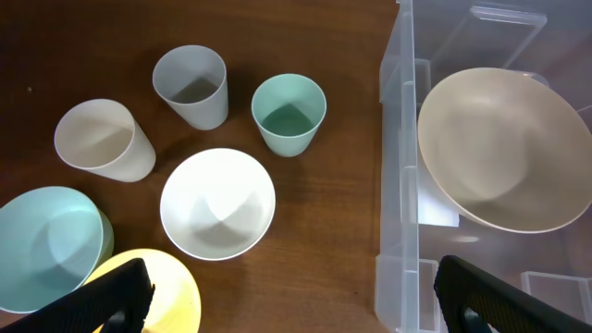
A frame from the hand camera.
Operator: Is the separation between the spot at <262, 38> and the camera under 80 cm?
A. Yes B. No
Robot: A
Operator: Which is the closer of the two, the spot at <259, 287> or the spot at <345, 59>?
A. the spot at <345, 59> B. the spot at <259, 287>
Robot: B
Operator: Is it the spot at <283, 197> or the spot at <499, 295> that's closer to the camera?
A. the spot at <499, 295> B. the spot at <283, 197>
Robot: A
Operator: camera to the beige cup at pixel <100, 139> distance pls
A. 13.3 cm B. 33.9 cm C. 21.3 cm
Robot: B
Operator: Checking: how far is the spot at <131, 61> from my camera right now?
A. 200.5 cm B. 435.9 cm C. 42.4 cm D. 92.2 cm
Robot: C
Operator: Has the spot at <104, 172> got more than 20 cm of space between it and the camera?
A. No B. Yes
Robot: B
